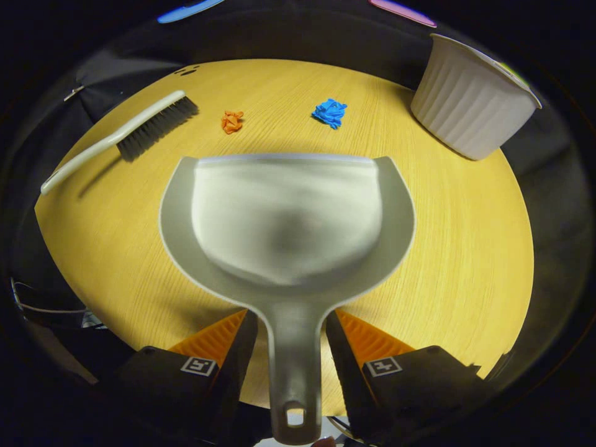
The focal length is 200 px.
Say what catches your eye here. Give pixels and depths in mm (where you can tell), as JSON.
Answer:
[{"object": "pale grey plastic dustpan", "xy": [286, 217], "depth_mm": 171}, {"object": "crumpled blue paper scrap", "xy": [330, 113], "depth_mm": 219}, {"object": "yellow wood-grain worktop", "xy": [453, 249], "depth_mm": 172}, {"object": "ribbed white plastic garbage bin", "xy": [469, 109]}, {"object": "crumpled orange paper scrap", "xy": [231, 121], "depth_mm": 205}]

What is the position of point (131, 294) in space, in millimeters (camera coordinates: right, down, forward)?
(-172, 82, 138)

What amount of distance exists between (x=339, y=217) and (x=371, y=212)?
0.032 metres

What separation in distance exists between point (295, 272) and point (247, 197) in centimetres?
8.6

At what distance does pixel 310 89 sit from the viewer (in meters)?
0.279

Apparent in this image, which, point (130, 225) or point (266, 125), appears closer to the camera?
point (130, 225)

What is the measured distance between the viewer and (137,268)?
15.0 cm

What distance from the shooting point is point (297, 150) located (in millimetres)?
212

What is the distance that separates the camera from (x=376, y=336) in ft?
0.318

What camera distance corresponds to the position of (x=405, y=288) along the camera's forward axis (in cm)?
15.4

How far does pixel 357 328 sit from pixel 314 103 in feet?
1.075

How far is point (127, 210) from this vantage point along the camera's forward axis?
0.174 meters

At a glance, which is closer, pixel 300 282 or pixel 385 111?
pixel 300 282

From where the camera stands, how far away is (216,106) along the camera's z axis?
0.250 metres

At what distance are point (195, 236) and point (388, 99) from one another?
16.56 inches

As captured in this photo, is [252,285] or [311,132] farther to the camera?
[311,132]

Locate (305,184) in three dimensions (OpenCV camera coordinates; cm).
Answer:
(0.7, -4.0, 17.8)

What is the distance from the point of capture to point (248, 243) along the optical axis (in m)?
0.162
